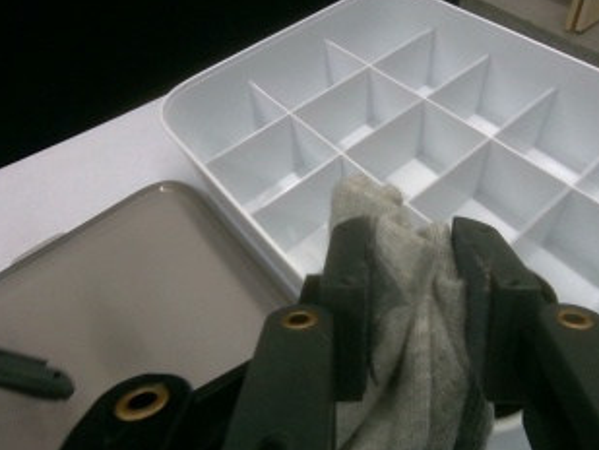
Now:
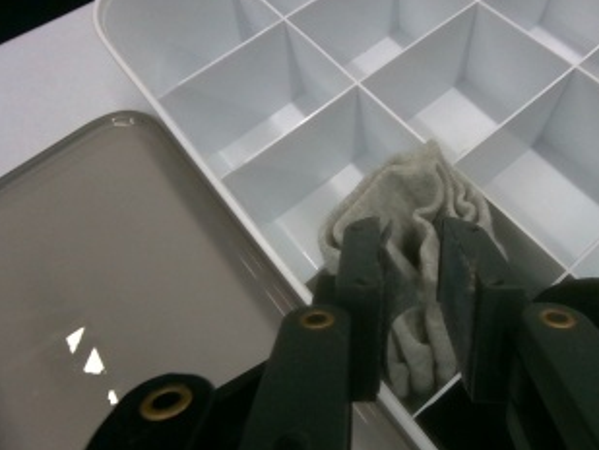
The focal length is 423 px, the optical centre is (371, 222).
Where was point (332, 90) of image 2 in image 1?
[323, 160]
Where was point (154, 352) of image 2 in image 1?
[186, 355]
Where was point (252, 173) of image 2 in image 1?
[267, 215]
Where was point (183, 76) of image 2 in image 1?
[213, 155]
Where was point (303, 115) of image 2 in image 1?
[301, 178]
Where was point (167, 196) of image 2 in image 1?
[198, 242]
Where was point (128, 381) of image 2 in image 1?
hidden
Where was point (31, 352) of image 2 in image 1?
[89, 359]
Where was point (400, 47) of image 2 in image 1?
[371, 129]
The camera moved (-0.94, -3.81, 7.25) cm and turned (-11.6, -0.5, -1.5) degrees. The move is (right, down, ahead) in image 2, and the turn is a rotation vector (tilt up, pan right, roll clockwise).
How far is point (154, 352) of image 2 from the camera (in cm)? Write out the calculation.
Same point in image 1: (186, 355)
Lens distortion: small
Without the rotation = (186, 355) rotated by (11.6, 0.5, 1.5) degrees = (195, 261)
Disparity in y = 261 - 352 = -91 px
Pixels from centre = 261 - 222 = 39 px
Depth = (focal length * move down - pixels from centre * move ahead) / disparity = (423 * (-3.81) - 39 * 7.25) / (-91) = (-1611.63 - 282.75) / (-91) = -1894.38 / (-91) = 20.8 cm
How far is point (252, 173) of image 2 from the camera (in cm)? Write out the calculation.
Same point in image 1: (267, 215)
Lens distortion: small
Without the rotation = (267, 215) rotated by (11.6, 0.5, 1.5) degrees = (270, 125)
Disparity in y = 125 - 173 = -48 px
Pixels from centre = 125 - 222 = -97 px
Depth = (focal length * move down - pixels from centre * move ahead) / disparity = (423 * (-3.81) - (-97) * 7.25) / (-48) = (-1611.63 - (-703.25)) / (-48) = -908.38 / (-48) = 18.9 cm
